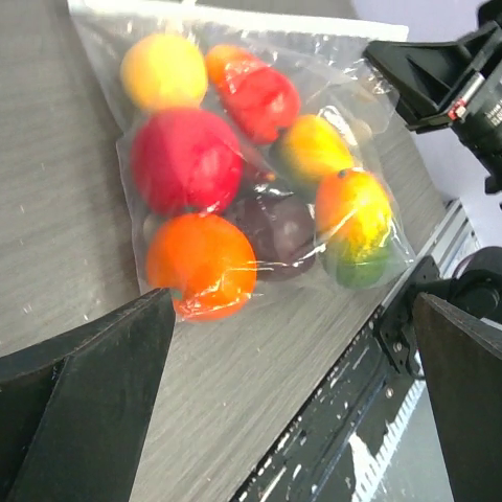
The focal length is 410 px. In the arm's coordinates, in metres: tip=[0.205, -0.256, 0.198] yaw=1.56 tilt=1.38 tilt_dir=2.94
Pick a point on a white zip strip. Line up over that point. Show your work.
White zip strip: pixel (242, 20)
Going straight down, the gripper lands at: (105, 357)
Error right in the image ≈ 0.023 m
Error up in the image ≈ 0.260 m
Image right, in the arm's axes = (cos(yaw), sin(yaw)) = (cos(1.56), sin(1.56)) = (0.011, 1.000)
Image up, in the arm's axes = (-sin(yaw), cos(yaw)) = (-1.000, 0.011)
Move = error right × image right + error up × image up = 0.023 × (0.011, 1.000) + 0.260 × (-1.000, 0.011) = (-0.260, 0.026) m
New position = tip + move = (0.205, -0.256) + (-0.260, 0.026) = (-0.055, -0.230) m
Distance to move = √((-0.260)² + 0.026²) = 0.261 m
Already lined up (within 0.02 m)? 0.261 ≥ 0.02, so no
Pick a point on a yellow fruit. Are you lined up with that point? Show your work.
Yellow fruit: pixel (163, 70)
Going straight down, the gripper lands at: (105, 357)
Error right in the image ≈ -0.024 m (measured in the arm's xy plane; from this camera angle, the point appears right of the landing spot)
Error up in the image ≈ 0.183 m
Image right, in the arm's axes = (cos(yaw), sin(yaw)) = (cos(1.56), sin(1.56)) = (0.011, 1.000)
Image up, in the arm's axes = (-sin(yaw), cos(yaw)) = (-1.000, 0.011)
Move = error right × image right + error up × image up = -0.024 × (0.011, 1.000) + 0.183 × (-1.000, 0.011) = (-0.183, -0.022) m
New position = tip + move = (0.205, -0.256) + (-0.183, -0.022) = (0.022, -0.278) m
Distance to move = √((-0.183)² + (-0.022)²) = 0.184 m
Lined up (within 0.02 m)? 0.184 ≥ 0.02, so no
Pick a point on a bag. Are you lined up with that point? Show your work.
Bag: pixel (249, 114)
Going straight down, the gripper lands at: (105, 357)
Error right in the image ≈ 0.043 m
Error up in the image ≈ 0.180 m
Image right, in the arm's axes = (cos(yaw), sin(yaw)) = (cos(1.56), sin(1.56)) = (0.011, 1.000)
Image up, in the arm's axes = (-sin(yaw), cos(yaw)) = (-1.000, 0.011)
Move = error right × image right + error up × image up = 0.043 × (0.011, 1.000) + 0.180 × (-1.000, 0.011) = (-0.180, 0.045) m
New position = tip + move = (0.205, -0.256) + (-0.180, 0.045) = (0.025, -0.211) m
Distance to move = √((-0.180)² + 0.045²) = 0.186 m
Lined up (within 0.02 m)? 0.186 ≥ 0.02, so no
